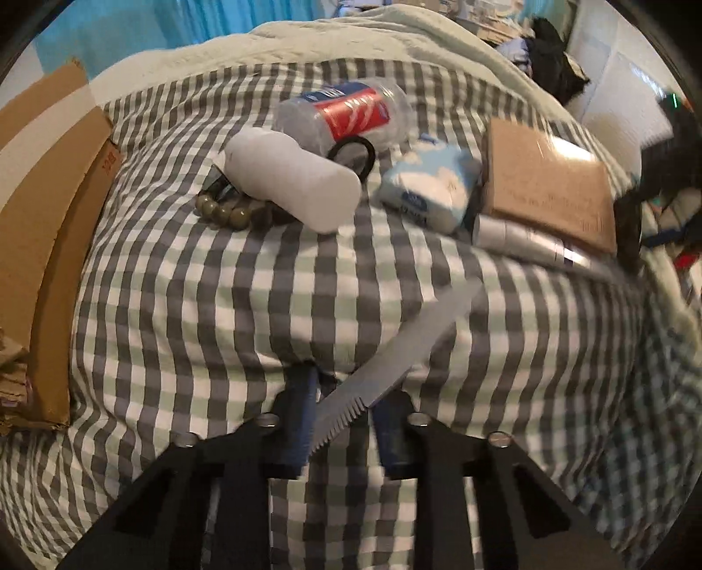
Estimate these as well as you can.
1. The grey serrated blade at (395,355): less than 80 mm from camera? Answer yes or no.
No
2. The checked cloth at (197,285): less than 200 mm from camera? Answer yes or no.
Yes
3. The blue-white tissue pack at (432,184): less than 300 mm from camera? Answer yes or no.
Yes
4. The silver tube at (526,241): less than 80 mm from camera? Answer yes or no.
No
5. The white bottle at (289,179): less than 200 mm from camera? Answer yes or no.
Yes
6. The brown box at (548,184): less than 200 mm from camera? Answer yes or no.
Yes
